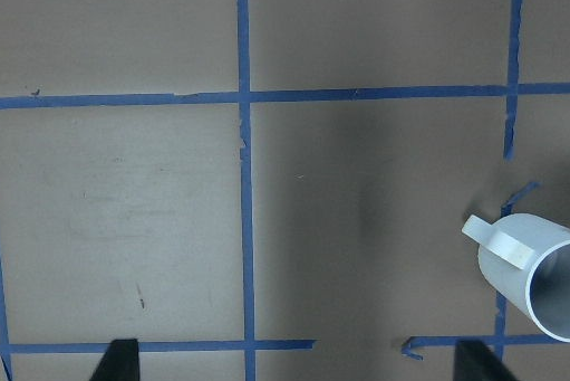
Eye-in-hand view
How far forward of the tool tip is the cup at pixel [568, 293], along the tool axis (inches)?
Around 11.0 in
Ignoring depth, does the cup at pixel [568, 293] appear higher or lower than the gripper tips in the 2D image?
Higher
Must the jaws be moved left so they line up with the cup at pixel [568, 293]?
No
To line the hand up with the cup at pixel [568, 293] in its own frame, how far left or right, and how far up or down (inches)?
10.3 in to the right, 3.3 in down
